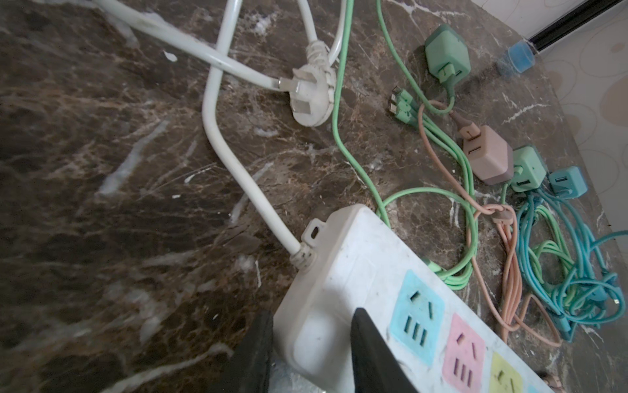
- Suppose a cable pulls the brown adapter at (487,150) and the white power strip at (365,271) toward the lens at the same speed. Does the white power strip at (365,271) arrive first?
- Yes
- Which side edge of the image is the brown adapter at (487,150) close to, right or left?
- Right
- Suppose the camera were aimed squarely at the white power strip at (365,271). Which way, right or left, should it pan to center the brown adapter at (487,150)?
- Right
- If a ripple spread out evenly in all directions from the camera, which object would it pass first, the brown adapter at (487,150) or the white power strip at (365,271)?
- The white power strip
